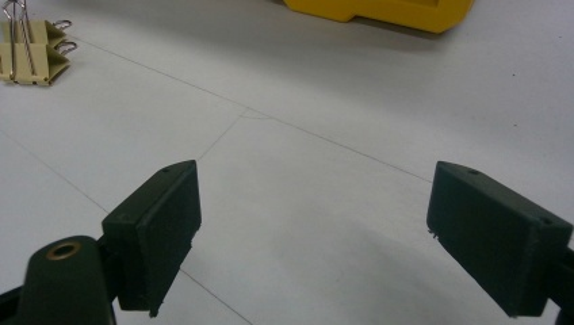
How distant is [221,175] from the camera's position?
0.151m

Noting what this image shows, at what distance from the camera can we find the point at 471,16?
8.38 inches

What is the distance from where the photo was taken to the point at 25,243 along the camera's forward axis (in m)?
0.138

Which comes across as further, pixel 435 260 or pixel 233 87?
pixel 233 87

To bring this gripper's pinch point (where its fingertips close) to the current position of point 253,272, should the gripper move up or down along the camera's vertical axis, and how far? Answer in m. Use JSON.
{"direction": "down", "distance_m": 0.037}

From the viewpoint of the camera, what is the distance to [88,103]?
195 mm

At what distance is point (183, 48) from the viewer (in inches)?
8.78

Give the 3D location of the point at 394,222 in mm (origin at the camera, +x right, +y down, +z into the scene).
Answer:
(48, 26, 128)

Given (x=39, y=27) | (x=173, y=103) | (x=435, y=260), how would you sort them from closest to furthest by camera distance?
(x=435, y=260) → (x=173, y=103) → (x=39, y=27)

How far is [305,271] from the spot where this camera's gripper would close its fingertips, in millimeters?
36

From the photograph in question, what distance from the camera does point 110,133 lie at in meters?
0.176

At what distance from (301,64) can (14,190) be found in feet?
0.594

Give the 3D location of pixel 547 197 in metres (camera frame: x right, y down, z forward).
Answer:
(0.115, 0.015, 0.128)

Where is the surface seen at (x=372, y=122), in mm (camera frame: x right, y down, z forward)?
(48, -23, 163)

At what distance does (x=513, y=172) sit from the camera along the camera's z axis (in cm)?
13.7

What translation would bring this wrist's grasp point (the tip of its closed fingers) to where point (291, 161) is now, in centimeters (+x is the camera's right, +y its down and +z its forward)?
(-0.6, -0.9, 3.9)

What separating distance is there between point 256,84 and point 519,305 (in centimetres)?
16.5

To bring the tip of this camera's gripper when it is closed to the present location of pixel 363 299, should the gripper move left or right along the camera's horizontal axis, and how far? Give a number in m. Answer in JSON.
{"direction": "right", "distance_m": 0.021}

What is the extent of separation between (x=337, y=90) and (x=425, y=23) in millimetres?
75

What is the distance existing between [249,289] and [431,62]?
0.565 ft

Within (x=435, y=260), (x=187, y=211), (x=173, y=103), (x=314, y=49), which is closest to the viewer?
(x=187, y=211)

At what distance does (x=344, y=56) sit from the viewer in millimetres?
199

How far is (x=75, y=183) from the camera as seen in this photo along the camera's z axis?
156 mm

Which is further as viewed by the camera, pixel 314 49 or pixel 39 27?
pixel 39 27

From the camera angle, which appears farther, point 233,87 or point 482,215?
point 233,87

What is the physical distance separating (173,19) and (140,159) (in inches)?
5.94

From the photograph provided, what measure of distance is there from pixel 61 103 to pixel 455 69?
10.18 inches
